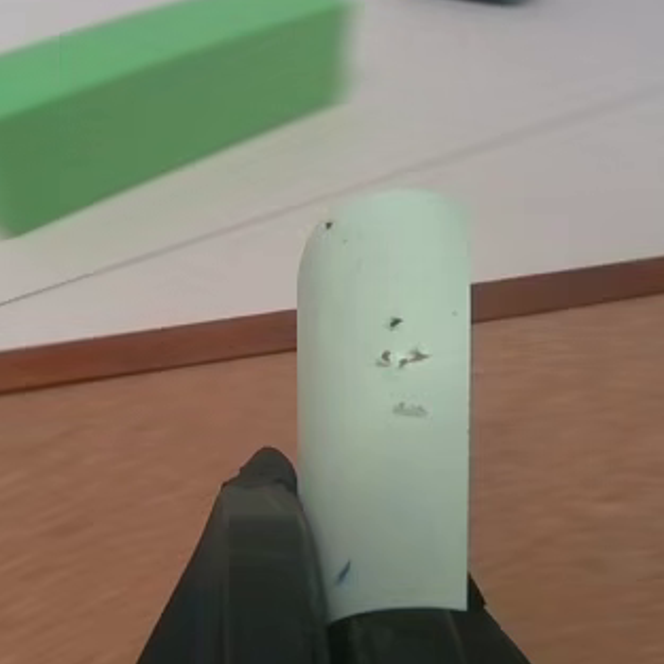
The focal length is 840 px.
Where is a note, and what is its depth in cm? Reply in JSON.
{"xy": [387, 412], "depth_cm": 7.5}
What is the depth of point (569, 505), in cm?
21.8
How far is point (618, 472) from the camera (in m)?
0.227
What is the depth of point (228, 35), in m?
0.341
